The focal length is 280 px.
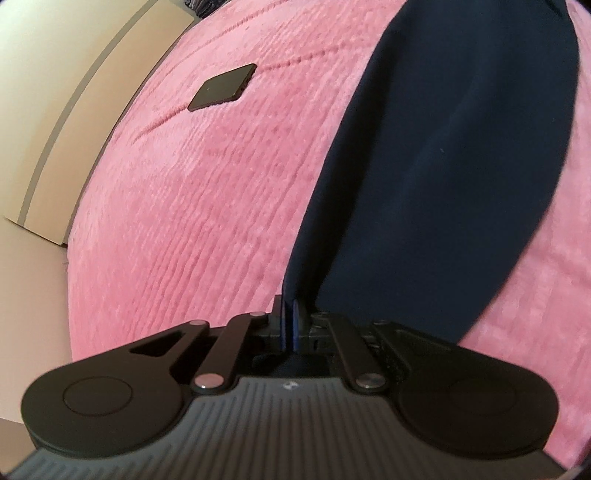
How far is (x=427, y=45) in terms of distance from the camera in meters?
0.15

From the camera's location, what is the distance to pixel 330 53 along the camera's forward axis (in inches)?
9.69

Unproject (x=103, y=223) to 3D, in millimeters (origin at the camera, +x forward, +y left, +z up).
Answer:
(541, 461, 34)

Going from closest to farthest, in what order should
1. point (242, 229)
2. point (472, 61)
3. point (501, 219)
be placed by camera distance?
point (501, 219) < point (472, 61) < point (242, 229)

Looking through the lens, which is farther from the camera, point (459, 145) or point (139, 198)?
point (139, 198)

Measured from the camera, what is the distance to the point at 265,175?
0.23m

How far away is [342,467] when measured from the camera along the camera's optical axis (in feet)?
0.13

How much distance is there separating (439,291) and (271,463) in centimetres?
10.6

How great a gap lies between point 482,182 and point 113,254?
52.0 centimetres

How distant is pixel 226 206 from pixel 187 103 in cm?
34.0

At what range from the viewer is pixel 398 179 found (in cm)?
14.4

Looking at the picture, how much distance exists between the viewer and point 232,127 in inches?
11.71

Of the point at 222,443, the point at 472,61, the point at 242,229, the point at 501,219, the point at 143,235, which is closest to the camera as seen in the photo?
the point at 222,443

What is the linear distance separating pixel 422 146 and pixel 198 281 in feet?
0.68

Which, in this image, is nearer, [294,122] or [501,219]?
[501,219]

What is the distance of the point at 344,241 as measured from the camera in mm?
150

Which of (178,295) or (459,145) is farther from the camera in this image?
(178,295)

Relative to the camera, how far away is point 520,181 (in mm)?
99

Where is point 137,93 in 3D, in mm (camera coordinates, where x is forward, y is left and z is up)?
(1195, 887, 811)

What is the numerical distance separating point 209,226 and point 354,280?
0.16 meters

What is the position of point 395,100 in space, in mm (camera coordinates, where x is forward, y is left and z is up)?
(158, -66, 92)

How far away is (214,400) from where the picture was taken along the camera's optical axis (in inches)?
2.14

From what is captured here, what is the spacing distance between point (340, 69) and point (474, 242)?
205mm
